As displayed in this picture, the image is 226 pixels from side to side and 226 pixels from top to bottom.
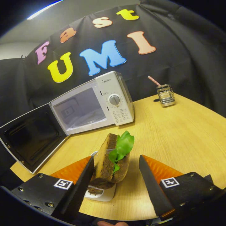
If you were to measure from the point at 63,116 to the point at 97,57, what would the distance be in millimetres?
606

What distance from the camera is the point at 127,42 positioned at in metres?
0.65

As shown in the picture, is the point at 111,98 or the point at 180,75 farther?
the point at 180,75

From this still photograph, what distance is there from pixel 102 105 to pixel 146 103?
0.39 meters

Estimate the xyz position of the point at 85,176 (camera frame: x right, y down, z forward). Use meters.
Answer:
(-0.032, 0.081, 0.090)

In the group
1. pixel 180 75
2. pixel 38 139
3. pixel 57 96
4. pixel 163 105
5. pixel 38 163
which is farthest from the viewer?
pixel 57 96

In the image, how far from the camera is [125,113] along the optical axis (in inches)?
16.38

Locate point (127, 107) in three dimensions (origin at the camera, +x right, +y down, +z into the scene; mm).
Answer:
(57, -28, 402)

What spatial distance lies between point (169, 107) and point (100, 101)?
1.111ft

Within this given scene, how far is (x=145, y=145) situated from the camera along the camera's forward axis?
26.1 cm

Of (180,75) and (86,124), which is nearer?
(86,124)

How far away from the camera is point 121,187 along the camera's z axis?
14.7cm

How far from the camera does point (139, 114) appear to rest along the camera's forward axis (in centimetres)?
53.6

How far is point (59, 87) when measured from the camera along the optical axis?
887 mm

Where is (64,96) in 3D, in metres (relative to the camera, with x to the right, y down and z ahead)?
(-0.228, -0.090, 0.438)

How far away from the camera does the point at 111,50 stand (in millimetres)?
699

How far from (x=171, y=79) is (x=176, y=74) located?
6.5 cm

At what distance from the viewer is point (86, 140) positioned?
0.44 m

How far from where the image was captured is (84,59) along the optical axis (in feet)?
2.49

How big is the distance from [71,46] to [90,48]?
22.2 centimetres

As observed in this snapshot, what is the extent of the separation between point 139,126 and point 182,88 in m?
0.60

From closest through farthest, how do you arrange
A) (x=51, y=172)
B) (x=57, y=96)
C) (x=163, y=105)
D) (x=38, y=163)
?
(x=51, y=172) → (x=38, y=163) → (x=163, y=105) → (x=57, y=96)
